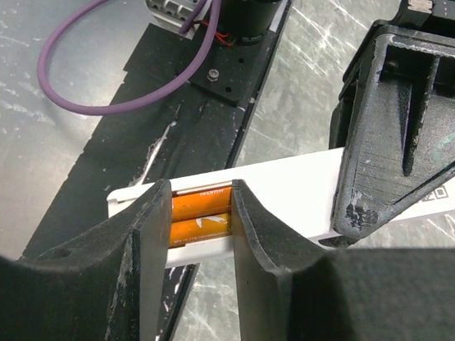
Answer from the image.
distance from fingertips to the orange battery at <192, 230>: 1.8 centimetres.
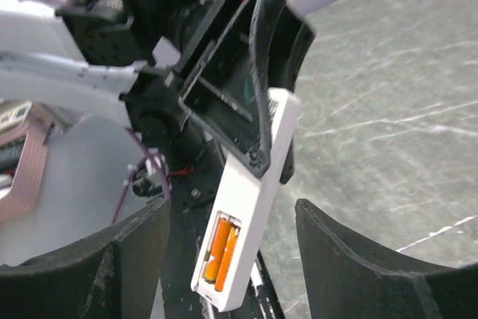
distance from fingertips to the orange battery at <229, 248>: 6.0 centimetres.
